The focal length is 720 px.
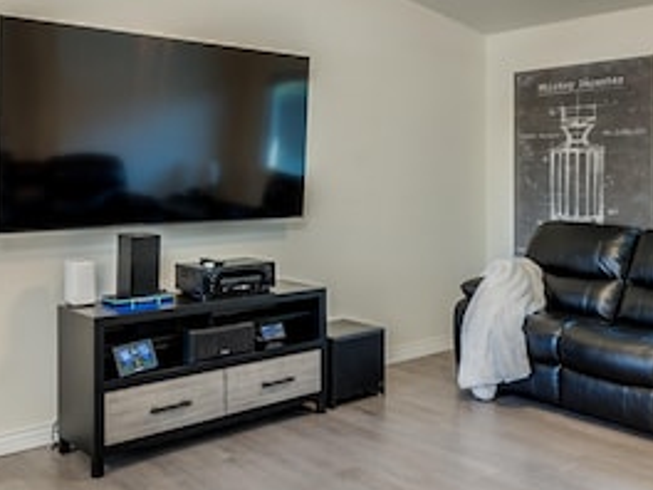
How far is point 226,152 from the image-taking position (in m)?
3.85

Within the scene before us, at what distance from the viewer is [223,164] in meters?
3.85

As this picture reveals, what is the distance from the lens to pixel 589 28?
189 inches

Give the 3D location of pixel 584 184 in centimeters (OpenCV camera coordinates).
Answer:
(184, -44, 491)

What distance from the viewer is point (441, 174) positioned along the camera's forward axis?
5.24 meters

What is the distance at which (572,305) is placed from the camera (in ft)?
13.8

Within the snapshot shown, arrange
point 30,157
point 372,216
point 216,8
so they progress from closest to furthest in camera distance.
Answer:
1. point 30,157
2. point 216,8
3. point 372,216

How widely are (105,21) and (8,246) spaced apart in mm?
1189

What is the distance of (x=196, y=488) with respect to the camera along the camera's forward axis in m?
3.11

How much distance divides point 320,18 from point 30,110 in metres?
1.95

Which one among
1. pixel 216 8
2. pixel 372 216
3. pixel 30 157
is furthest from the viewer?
pixel 372 216

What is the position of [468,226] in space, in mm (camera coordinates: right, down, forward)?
(1121, -162, 5510)

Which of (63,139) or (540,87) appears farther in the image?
(540,87)

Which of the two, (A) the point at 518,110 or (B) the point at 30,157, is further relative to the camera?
(A) the point at 518,110

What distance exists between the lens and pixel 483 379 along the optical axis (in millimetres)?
4050

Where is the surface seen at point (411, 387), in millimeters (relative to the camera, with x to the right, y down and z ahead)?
(535, 841, 4433)

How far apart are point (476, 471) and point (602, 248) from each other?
1.70 metres

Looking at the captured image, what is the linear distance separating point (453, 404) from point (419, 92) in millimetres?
2194

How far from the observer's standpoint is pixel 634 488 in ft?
9.70

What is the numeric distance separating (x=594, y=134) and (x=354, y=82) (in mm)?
1722

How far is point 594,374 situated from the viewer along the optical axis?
12.1 ft

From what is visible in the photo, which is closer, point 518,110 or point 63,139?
point 63,139

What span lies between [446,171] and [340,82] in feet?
3.93
